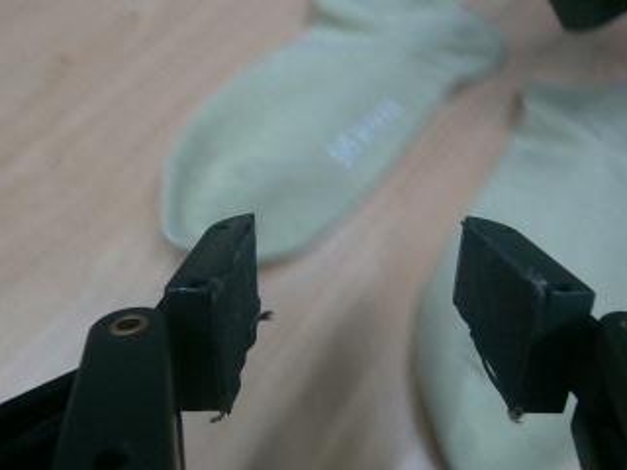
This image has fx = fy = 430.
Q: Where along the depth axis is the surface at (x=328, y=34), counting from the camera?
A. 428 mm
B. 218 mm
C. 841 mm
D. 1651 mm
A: B
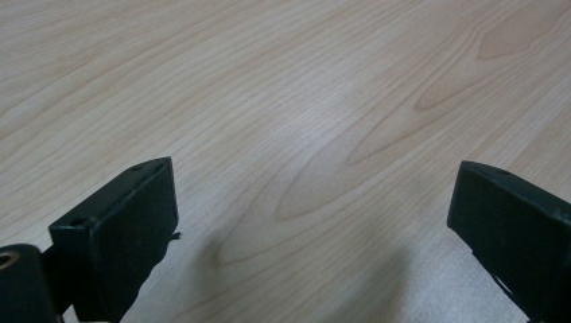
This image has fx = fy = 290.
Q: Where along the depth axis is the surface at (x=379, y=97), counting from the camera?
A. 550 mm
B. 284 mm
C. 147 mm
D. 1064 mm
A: C
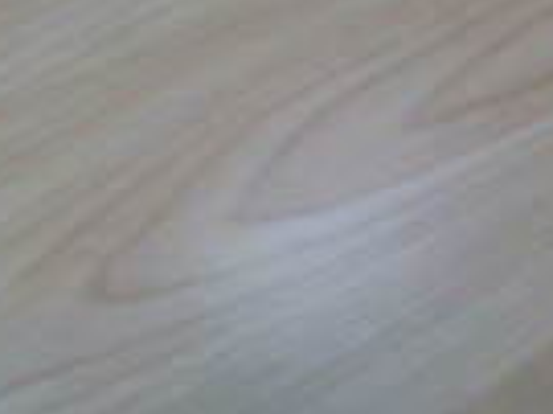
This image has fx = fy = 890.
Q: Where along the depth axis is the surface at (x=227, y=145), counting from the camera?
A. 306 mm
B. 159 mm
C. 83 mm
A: B
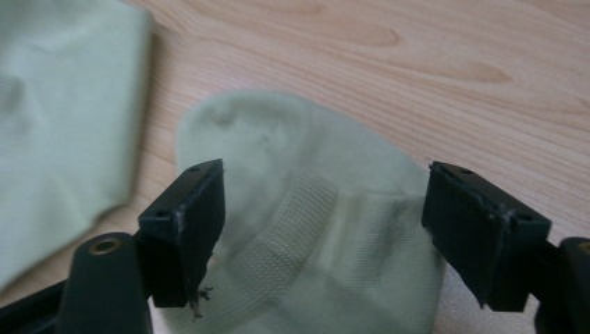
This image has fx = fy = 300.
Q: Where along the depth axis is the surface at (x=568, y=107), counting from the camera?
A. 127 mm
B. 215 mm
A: A
